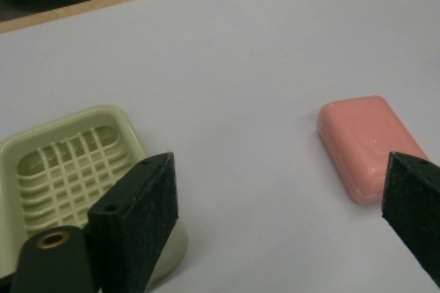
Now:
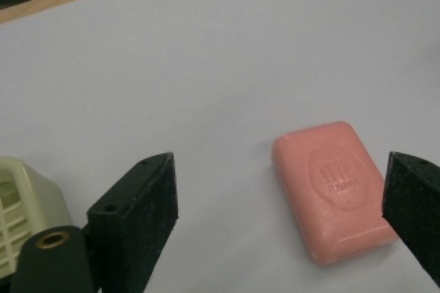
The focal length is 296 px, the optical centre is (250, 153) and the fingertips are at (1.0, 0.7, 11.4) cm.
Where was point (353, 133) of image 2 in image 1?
[387, 105]
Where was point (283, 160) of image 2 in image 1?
[330, 121]
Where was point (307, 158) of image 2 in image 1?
[350, 119]
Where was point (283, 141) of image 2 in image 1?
[329, 107]
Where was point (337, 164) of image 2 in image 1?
[375, 125]
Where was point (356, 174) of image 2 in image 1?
[391, 132]
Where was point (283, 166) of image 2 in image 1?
[330, 126]
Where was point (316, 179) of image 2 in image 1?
[359, 134]
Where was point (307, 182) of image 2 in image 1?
[352, 136]
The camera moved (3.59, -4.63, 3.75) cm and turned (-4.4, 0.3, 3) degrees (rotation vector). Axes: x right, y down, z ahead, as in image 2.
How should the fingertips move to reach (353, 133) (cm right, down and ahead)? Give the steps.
Match in image 1: (387, 105)
Lens distortion: small
With the camera's turn undone = (387, 105) rotated by (4.4, -0.3, -3) degrees = (384, 74)
Disparity in y = 74 - 133 = -59 px
Pixels from centre = 74 - 153 = -79 px
Depth = (focal length · move down - pixels from centre · move ahead) / disparity = (296 · (-4.63) - (-79) · 3.75) / (-59) = (-1370.48 - (-296.25)) / (-59) = -1074.23 / (-59) = 18.2 cm
Right of the camera = (x - centre x) · depth / focal length = (353 - 250) · 18.2 / 296 = 6.3 cm
Down from the camera = (y - centre y) · depth / focal length = (133 - 153) · 18.2 / 296 = -1.2 cm
Offset = (right, down, depth) - fingertips = (6.3, -1.2, 18.2) - (1.0, 0.7, 11.4) = (5.3, -1.9, 6.8) cm
If I closed now, would that point be between the fingertips? no
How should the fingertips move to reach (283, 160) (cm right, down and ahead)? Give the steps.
Match in image 1: (330, 121)
Lens distortion: small
With the camera's turn undone = (330, 121) rotated by (4.4, -0.3, -3) degrees = (327, 94)
Disparity in y = 94 - 160 = -66 px
Pixels from centre = 94 - 153 = -59 px
Depth = (focal length · move down - pixels from centre · move ahead) / disparity = (296 · (-4.63) - (-59) · 3.75) / (-66) = (-1370.48 - (-221.25)) / (-66) = -1149.23 / (-66) = 17.4 cm
Right of the camera = (x - centre x) · depth / focal length = (283 - 250) · 17.4 / 296 = 1.9 cm
Down from the camera = (y - centre y) · depth / focal length = (160 - 153) · 17.4 / 296 = 0.4 cm
Offset = (right, down, depth) - fingertips = (1.9, 0.4, 17.4) - (1.0, 0.7, 11.4) = (0.9, -0.3, 6.0) cm
If I closed now, would that point be between the fingertips? no
